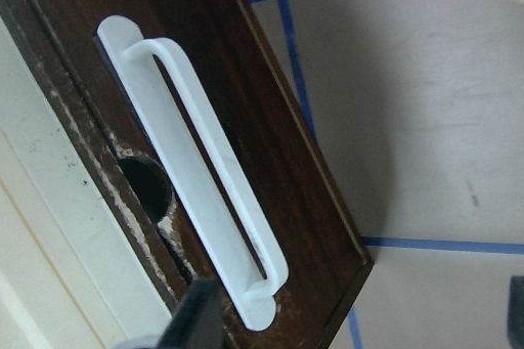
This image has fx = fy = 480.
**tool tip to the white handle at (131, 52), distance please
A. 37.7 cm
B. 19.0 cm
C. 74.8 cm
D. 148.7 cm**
B. 19.0 cm

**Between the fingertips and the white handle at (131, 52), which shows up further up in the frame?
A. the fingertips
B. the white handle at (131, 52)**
B. the white handle at (131, 52)

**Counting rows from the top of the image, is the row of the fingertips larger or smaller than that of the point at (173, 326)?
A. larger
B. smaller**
B. smaller

